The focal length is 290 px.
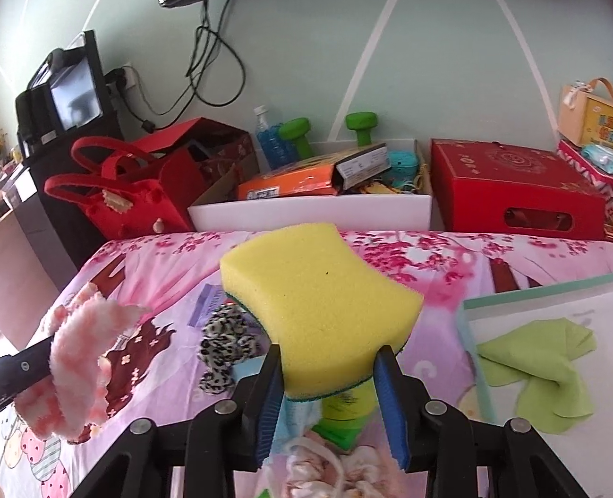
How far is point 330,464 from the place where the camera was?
0.146m

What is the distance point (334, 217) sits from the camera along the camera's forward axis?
16.75 inches

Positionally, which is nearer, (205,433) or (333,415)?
(205,433)

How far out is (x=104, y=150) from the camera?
0.595 m

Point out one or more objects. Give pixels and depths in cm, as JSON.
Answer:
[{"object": "red box", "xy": [515, 189], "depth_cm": 37.1}, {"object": "green cloth", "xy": [539, 363], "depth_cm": 15.5}, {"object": "white bin", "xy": [312, 212], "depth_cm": 43.2}, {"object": "pink scrunchie", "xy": [335, 476], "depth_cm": 13.6}, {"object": "leopard-print scrunchie", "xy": [226, 345], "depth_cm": 21.7}, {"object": "yellow sponge", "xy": [321, 306], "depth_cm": 12.4}]

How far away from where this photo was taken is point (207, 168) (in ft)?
1.847

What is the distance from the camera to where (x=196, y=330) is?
29.6 cm

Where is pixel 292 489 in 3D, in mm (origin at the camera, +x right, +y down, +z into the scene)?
(-11, 144, 131)

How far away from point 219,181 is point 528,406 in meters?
0.630

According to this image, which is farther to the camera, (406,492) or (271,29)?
(271,29)

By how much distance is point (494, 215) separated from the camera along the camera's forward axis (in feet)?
1.292

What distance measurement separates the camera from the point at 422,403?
0.239 ft

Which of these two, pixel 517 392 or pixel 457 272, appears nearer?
pixel 517 392

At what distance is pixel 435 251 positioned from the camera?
332mm

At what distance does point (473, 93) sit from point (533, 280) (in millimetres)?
479

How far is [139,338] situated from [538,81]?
89.5 cm

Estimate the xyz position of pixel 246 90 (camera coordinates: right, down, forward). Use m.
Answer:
(-0.155, -0.398, 0.643)

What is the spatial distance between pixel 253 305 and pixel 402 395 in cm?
8.1
